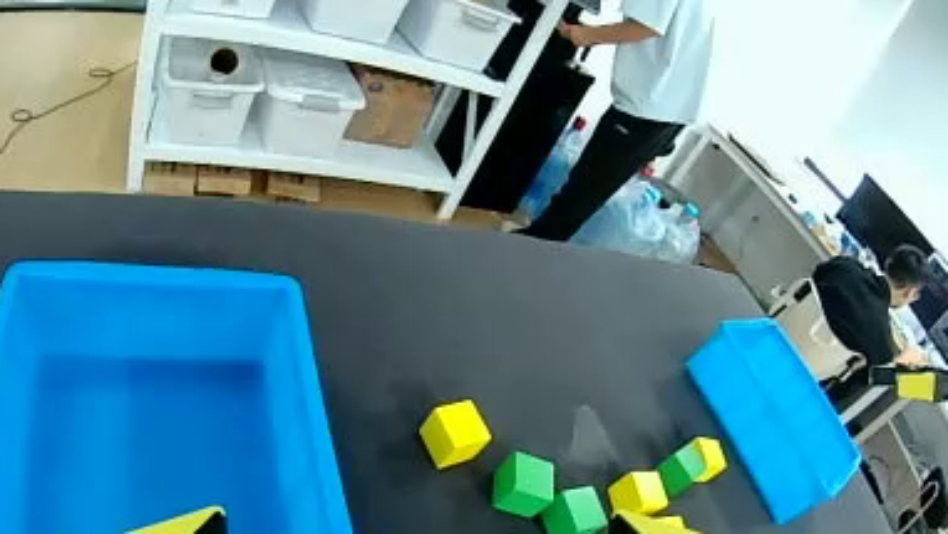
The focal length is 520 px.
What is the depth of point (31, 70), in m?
1.586
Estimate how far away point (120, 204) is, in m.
0.366
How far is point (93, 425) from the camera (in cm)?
24.9
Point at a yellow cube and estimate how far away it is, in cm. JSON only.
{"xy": [455, 433], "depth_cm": 32.0}
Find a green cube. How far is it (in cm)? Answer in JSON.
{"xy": [576, 515], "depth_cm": 31.1}
